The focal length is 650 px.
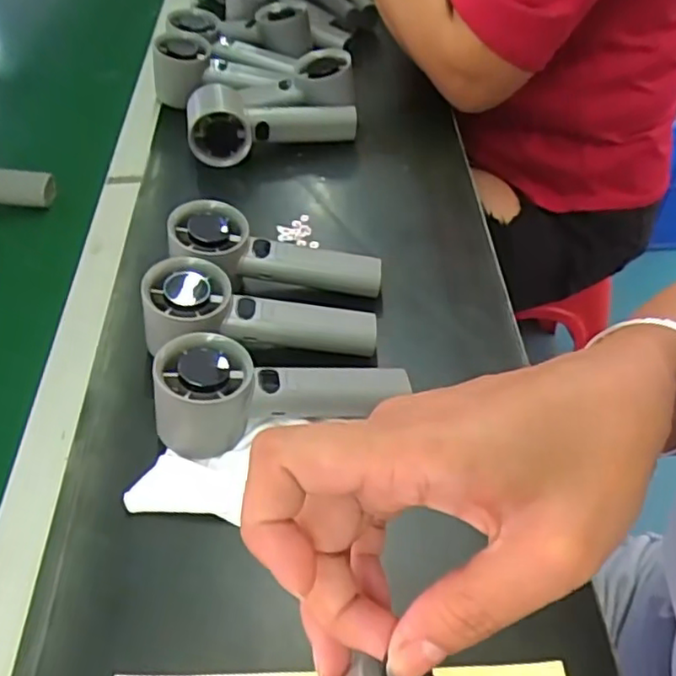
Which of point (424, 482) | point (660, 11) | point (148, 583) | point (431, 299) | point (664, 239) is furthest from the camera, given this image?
point (664, 239)

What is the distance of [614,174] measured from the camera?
741 mm

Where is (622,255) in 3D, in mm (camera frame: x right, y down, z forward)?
(364, -105, 827)

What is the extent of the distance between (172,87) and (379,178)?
0.231m

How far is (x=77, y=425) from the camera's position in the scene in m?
0.419

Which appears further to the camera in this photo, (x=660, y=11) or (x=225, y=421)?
(x=660, y=11)

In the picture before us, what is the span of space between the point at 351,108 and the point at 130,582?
45.1cm

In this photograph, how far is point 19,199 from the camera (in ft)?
1.819

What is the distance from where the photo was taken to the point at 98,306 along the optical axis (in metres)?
0.479

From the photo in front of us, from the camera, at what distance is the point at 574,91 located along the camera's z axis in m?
0.674

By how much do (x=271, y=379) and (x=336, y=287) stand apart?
0.381ft

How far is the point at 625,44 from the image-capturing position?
2.115 ft

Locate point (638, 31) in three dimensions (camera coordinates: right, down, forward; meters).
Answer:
(0.296, -0.302, 0.637)

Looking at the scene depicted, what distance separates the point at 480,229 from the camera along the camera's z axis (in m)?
0.558

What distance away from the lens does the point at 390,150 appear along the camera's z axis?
60.9 cm

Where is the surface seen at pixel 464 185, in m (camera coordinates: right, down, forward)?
(0.115, -0.139, 0.586)

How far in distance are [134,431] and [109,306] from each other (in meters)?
0.114

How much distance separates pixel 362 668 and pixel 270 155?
50.6cm

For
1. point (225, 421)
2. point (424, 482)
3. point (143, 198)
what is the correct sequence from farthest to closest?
1. point (143, 198)
2. point (225, 421)
3. point (424, 482)

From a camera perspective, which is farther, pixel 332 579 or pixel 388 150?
pixel 388 150

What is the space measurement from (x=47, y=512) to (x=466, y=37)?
502mm

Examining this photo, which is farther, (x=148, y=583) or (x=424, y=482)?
(x=148, y=583)

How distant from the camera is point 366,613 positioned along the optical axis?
0.189 meters
